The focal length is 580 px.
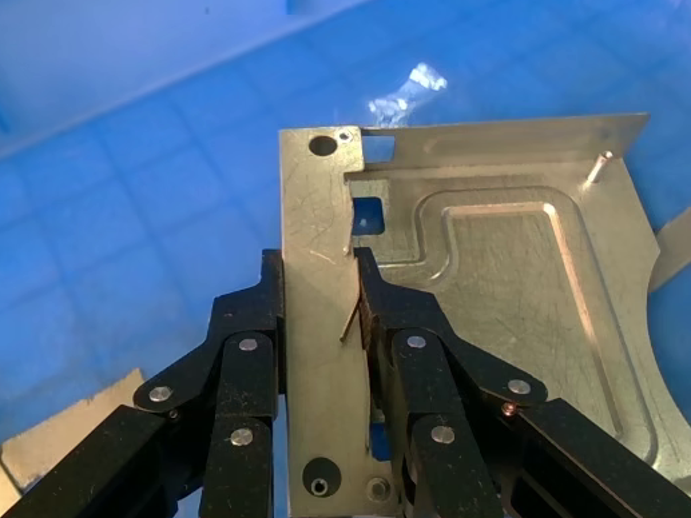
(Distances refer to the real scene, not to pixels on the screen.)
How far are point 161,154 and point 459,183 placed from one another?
121mm

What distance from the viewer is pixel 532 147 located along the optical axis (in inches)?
8.45

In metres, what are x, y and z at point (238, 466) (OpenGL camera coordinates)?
(-0.016, -0.032, -0.088)

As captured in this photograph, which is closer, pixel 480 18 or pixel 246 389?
pixel 246 389

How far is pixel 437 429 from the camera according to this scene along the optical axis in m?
0.10

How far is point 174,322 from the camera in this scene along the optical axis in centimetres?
19.9

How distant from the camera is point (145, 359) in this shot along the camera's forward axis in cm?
19.1

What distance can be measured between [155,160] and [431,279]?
123 millimetres

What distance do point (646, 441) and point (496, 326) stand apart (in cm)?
5.0

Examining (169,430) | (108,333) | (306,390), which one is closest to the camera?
(169,430)

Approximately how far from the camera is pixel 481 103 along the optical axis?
0.838 ft

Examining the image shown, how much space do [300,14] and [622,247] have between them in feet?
0.56

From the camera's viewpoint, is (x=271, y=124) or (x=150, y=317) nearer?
(x=150, y=317)

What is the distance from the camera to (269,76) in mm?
260

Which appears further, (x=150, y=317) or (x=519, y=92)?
(x=519, y=92)

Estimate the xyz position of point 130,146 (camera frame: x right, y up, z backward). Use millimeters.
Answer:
(-91, 48, -238)

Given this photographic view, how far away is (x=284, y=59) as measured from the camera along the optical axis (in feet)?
0.87

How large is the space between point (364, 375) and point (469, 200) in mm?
93

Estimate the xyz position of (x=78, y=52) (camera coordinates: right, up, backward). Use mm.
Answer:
(-106, 82, -218)

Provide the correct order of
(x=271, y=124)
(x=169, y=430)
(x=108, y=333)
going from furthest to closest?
(x=271, y=124), (x=108, y=333), (x=169, y=430)

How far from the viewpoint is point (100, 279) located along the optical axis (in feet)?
0.68

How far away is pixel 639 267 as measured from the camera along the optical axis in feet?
0.67
